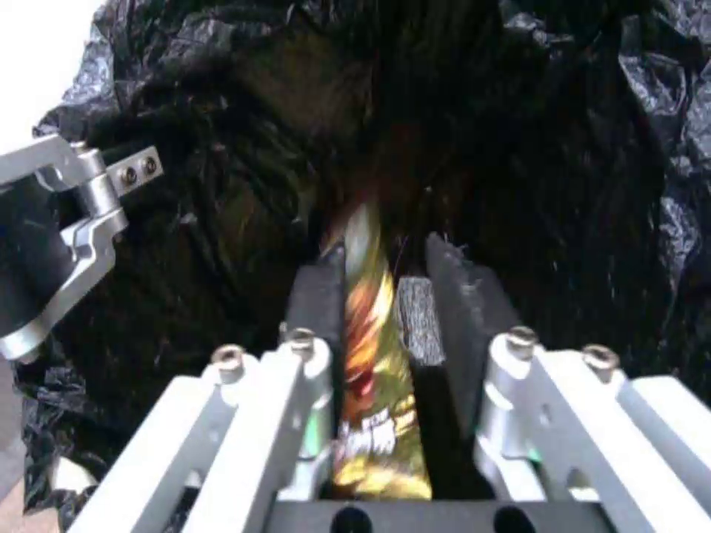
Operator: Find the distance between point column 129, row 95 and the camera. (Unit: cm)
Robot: I'd say 15.2 cm.
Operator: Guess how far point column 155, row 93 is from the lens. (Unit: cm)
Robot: About 15.9 cm.
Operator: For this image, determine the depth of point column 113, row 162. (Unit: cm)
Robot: Around 14.9 cm.
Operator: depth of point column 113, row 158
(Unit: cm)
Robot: Approximately 15.1 cm.
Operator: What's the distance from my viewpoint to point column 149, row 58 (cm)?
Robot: It's about 15.5 cm away.
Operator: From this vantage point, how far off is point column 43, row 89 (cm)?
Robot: Estimated at 40.7 cm.
